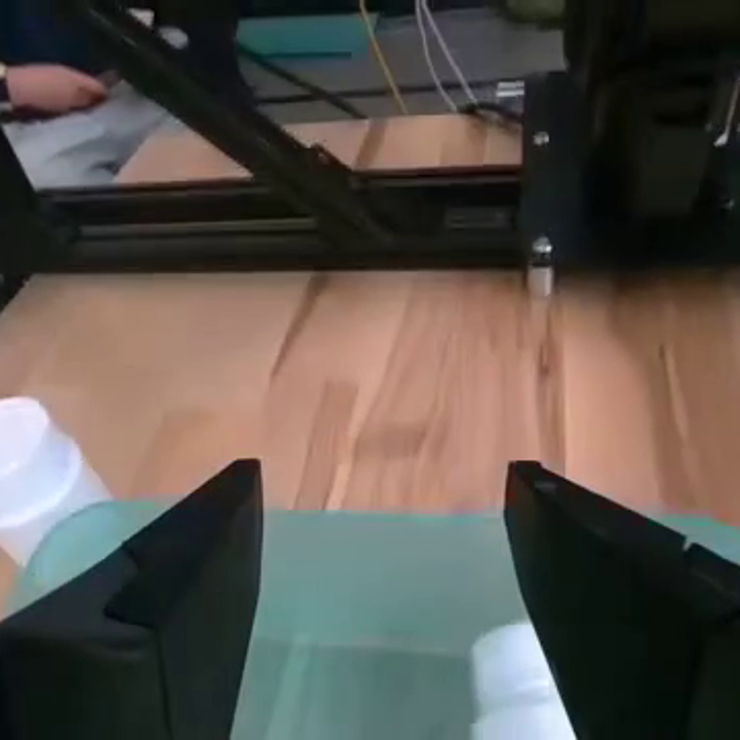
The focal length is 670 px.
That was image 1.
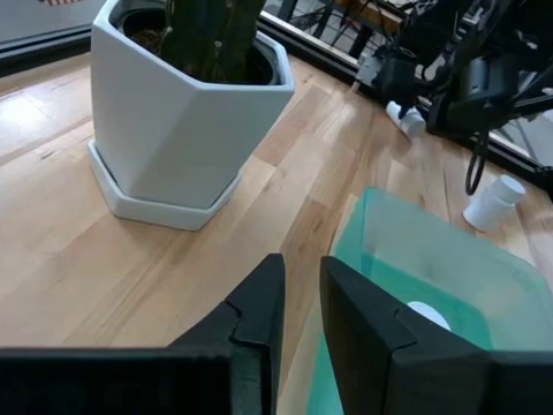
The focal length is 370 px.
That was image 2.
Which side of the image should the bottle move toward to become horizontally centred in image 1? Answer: right
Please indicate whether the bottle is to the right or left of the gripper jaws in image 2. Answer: right
